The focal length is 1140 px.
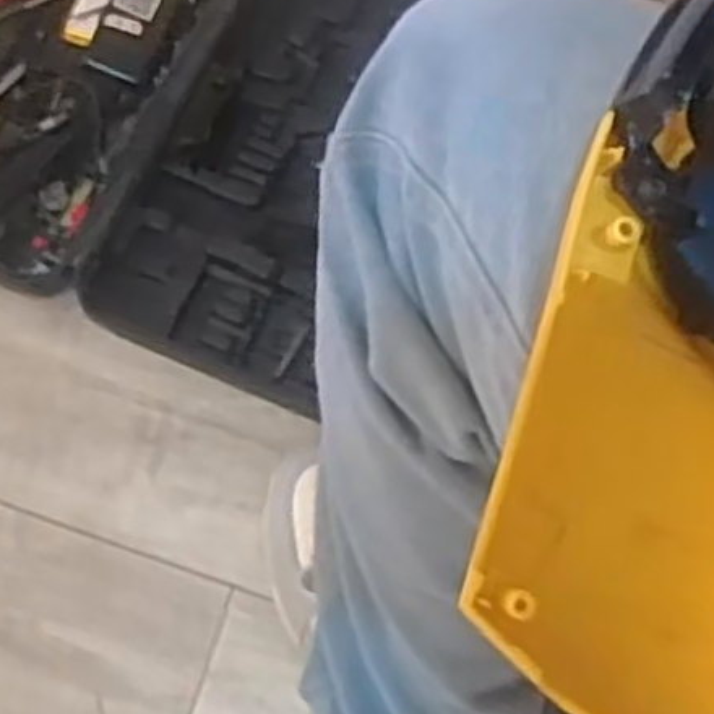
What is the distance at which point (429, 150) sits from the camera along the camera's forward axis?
15.76 inches

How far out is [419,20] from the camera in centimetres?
41.9

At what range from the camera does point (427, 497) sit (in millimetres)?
482

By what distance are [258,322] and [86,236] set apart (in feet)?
0.495

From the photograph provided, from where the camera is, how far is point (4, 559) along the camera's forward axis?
82.8 cm

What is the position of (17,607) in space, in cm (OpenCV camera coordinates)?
(-24.5, 17.9, 81.7)

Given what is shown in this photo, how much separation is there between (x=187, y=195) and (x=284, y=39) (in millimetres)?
173

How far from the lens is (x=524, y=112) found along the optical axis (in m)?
0.382

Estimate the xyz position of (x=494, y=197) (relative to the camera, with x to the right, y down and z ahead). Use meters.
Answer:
(0.046, -0.055, 0.388)

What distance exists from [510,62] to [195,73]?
1.892 ft

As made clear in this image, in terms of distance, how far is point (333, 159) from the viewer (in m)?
0.437

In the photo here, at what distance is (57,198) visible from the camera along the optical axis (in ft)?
2.992

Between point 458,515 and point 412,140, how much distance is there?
6.36 inches

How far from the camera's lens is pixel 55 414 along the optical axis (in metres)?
0.866

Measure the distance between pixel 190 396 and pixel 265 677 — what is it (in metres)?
0.210

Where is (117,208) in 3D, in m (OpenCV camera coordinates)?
(-0.191, -0.118, 0.886)

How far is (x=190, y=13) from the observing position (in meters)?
0.988
